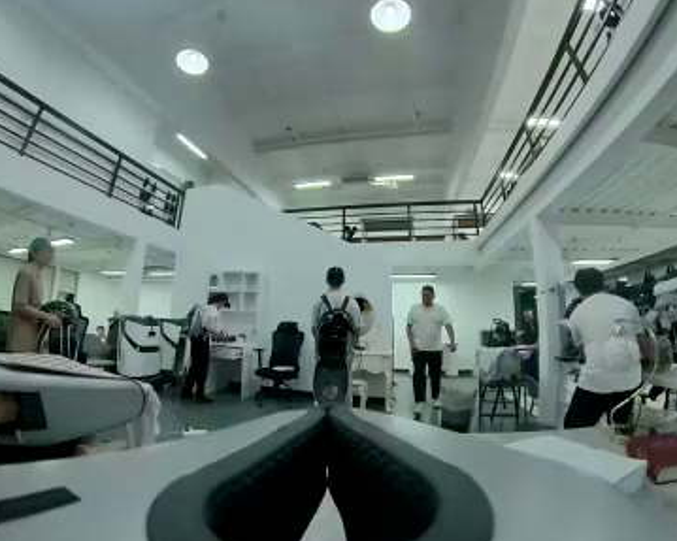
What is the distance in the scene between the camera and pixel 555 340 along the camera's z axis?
2633 millimetres

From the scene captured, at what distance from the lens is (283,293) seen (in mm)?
4450

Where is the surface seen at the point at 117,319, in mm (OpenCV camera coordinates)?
(-3081, 690, 3335)

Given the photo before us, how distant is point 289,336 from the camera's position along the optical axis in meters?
4.13

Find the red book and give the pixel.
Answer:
[676, 457]

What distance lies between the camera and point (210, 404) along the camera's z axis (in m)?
3.21

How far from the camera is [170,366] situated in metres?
3.80

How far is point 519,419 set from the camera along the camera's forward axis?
113.22 inches

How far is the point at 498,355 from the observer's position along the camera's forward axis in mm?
2092

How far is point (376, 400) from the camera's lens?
147.63 inches

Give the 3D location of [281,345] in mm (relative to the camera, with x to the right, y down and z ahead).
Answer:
(-836, 1124, 4092)

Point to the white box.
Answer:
[572, 460]
